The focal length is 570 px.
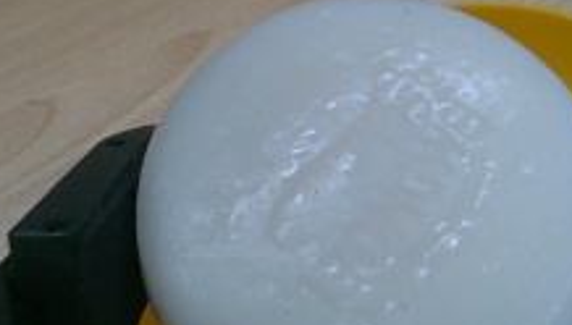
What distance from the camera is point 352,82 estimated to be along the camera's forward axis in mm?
76

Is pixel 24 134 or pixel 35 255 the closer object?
pixel 35 255

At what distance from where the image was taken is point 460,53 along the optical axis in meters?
0.077

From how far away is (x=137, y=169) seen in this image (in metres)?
0.086

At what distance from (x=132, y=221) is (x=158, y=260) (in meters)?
0.012

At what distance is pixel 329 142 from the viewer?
0.073 meters

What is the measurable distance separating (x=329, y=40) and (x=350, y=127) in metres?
0.014

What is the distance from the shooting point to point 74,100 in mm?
169

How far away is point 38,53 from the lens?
0.175 metres

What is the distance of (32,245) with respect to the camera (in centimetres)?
6.8

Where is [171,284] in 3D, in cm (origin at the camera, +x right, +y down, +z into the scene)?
(-1.4, 1.5, 7.1)

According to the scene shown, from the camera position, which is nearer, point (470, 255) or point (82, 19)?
point (470, 255)

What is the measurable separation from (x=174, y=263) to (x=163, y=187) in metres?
0.010

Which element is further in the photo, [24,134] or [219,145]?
[24,134]

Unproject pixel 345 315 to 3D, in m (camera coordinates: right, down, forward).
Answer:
(0.007, 0.018, 0.067)

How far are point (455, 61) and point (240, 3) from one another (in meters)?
0.119

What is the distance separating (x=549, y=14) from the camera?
0.380 ft

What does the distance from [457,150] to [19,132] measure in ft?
0.442

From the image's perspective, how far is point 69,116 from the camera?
167 mm

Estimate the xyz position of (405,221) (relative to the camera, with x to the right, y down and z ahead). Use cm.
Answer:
(1.5, 0.7, 7.0)

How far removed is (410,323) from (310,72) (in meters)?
0.034
